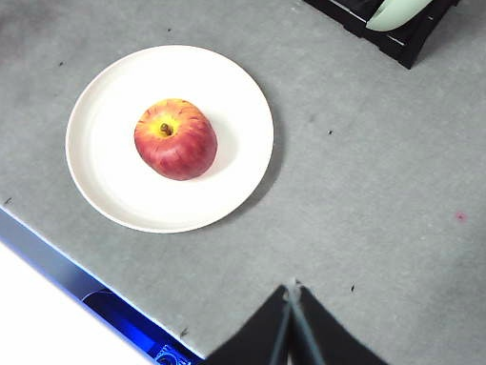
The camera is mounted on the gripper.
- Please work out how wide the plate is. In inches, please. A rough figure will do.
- 8 in
